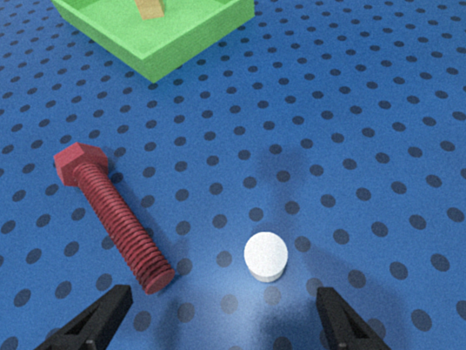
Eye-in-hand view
Tell me whether the tray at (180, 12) is left or right of the end effector.
left

State the distance between the gripper fingertips and the bolt.
about 10.1 centimeters

Aligning with the cube. Lateral correction? Vertical correction?
left 11.6 centimeters, up 19.8 centimeters

sideways move needed to align with the cap?
right 2.0 centimeters

Find the gripper-frame vertical offset from the pointing axis to the tray.
up 19.1 centimeters

Sideways distance, fingertips to the point at (25, 247)?
left 15.3 centimeters

Camera-to-point at (25, 247) range?
about 17.8 centimeters

